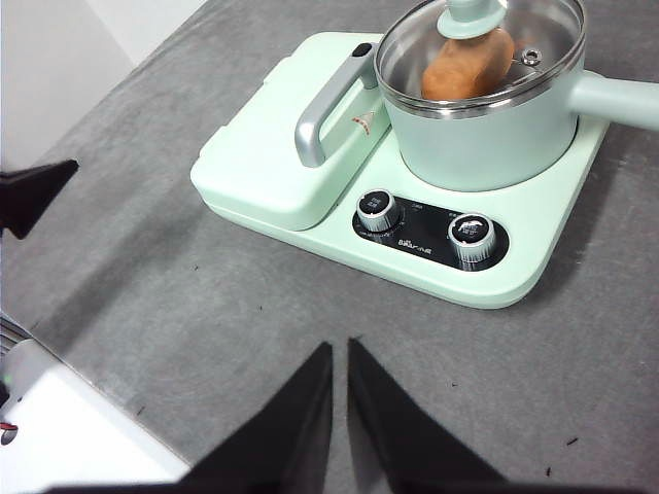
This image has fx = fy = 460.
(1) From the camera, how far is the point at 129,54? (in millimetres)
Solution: About 1483 mm.
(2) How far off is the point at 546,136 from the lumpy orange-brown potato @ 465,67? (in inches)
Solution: About 3.2 in.
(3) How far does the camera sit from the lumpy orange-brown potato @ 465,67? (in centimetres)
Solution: About 35.7 cm.
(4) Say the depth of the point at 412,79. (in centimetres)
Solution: About 38.7 cm.
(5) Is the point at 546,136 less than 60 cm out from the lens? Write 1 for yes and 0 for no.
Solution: 1
